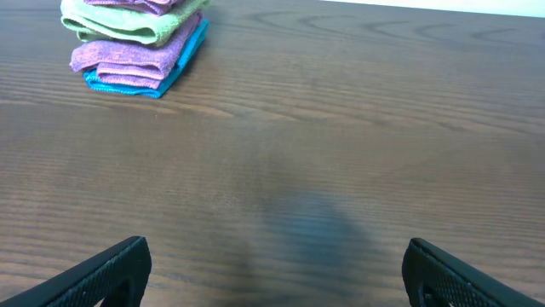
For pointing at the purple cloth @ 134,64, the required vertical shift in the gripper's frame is up.
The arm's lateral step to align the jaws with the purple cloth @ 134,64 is 6.0 inches to the left.
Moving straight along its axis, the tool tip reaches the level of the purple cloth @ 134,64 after 9.5 inches.
